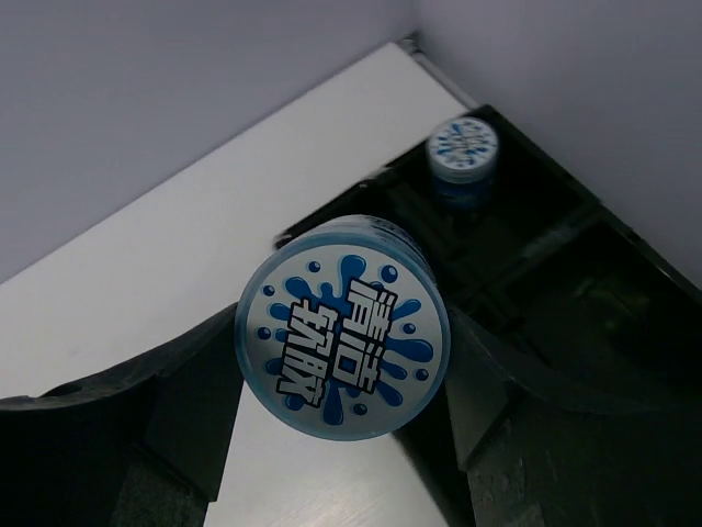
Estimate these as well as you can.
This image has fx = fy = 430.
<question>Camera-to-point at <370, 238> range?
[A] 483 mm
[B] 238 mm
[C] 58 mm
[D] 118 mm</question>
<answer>D</answer>
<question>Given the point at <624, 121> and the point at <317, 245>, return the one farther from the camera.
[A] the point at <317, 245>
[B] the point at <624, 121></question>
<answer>B</answer>
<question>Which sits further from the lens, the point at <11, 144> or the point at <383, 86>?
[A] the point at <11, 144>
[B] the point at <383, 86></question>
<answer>B</answer>
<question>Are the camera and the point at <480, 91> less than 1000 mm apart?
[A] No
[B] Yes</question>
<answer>B</answer>
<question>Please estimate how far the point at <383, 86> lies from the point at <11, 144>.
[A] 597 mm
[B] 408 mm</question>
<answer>B</answer>
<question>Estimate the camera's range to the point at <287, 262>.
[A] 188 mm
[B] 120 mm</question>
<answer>B</answer>
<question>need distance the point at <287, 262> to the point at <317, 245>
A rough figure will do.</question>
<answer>10 mm</answer>
